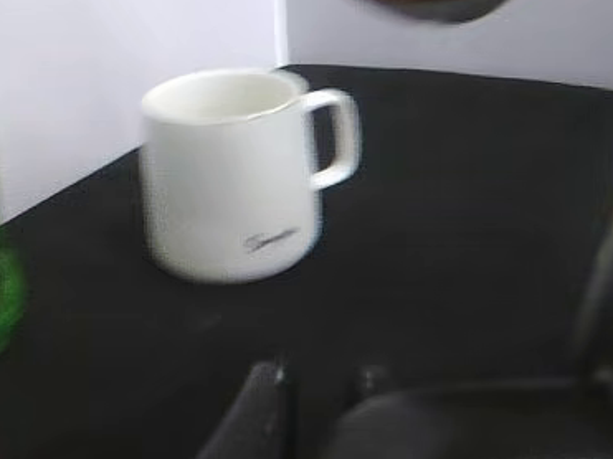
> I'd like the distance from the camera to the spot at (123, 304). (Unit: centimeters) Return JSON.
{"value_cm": 39.7}
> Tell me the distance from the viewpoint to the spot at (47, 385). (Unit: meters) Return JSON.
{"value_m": 0.346}
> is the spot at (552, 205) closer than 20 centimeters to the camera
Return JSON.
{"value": false}
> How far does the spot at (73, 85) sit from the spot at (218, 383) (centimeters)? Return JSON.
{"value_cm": 26.6}
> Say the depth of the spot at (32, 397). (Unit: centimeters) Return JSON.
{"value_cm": 33.9}
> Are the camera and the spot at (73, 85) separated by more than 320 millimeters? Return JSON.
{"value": true}
